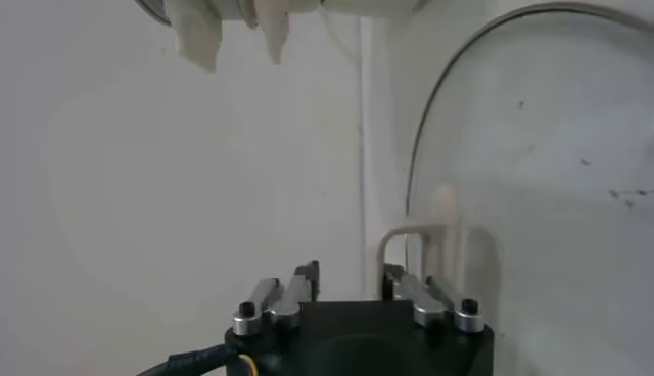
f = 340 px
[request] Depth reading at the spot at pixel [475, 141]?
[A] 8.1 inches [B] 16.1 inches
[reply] [A]
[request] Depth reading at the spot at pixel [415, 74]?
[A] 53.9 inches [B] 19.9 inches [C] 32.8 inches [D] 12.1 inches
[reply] [D]
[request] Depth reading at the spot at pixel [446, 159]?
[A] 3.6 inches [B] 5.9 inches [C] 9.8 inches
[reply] [C]
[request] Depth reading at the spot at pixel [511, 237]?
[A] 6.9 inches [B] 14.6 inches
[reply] [A]
